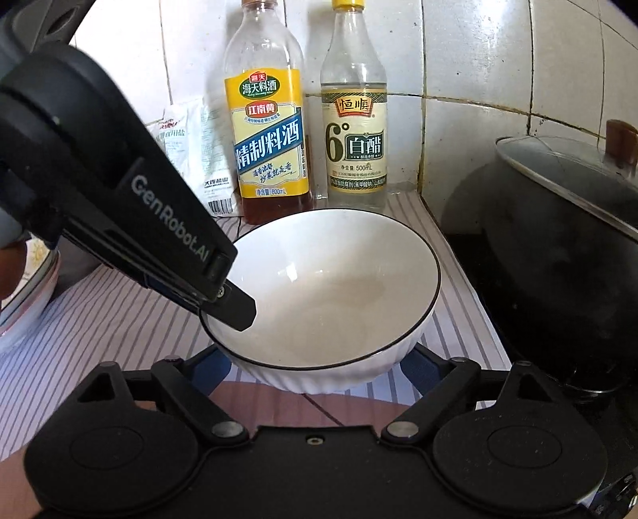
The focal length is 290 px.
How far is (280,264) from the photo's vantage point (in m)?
0.167

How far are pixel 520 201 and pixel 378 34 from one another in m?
0.235

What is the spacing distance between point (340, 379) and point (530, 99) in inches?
15.80

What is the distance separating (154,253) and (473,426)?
0.277 ft

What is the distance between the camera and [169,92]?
28.2 centimetres

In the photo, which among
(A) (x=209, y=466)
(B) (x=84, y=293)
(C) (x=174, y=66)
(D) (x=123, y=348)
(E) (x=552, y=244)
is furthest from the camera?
(C) (x=174, y=66)

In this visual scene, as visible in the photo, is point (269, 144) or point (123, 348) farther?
point (269, 144)

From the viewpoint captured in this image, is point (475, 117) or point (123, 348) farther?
point (475, 117)

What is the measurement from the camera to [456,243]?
1.153ft

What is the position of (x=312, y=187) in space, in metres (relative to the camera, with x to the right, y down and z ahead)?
(-0.001, -0.099, 0.322)

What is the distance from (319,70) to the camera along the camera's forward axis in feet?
0.872

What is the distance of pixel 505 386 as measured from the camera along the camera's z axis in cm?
6.6

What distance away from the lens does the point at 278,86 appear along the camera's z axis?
0.225 metres

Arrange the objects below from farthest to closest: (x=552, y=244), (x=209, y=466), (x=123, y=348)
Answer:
1. (x=123, y=348)
2. (x=552, y=244)
3. (x=209, y=466)

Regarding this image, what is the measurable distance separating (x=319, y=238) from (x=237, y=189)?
0.189m

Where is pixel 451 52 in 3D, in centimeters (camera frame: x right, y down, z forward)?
(15.6, -25.1, 23.7)

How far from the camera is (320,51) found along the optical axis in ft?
0.828

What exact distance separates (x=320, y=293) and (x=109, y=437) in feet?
0.437

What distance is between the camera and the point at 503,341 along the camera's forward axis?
0.184 metres

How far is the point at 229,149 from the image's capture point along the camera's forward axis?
0.301 m

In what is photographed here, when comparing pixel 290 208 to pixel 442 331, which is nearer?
pixel 442 331

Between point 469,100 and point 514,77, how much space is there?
0.255 ft

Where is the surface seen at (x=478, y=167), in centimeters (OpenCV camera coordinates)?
(20.8, -13.6, 31.5)
